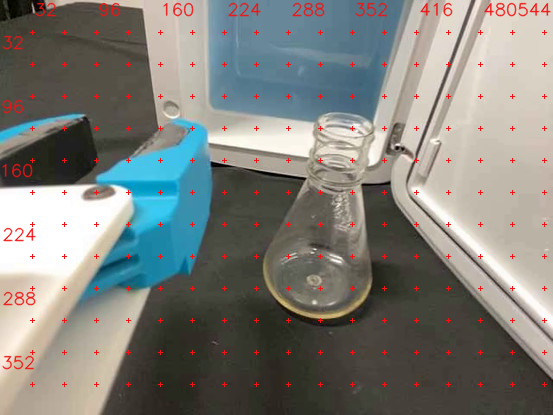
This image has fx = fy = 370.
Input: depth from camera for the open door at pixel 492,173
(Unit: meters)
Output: about 0.278 m
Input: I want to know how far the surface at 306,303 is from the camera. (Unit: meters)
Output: about 0.267 m
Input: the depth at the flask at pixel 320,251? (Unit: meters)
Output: about 0.256 m
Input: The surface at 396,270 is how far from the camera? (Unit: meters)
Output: about 0.320 m
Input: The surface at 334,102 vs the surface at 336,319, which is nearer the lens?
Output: the surface at 336,319
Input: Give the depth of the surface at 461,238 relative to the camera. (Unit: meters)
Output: about 0.306 m
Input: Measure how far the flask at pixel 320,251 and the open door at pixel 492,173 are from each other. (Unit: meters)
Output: about 0.142 m
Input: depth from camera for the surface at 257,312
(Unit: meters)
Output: about 0.276 m
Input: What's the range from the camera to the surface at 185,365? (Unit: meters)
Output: about 0.242 m
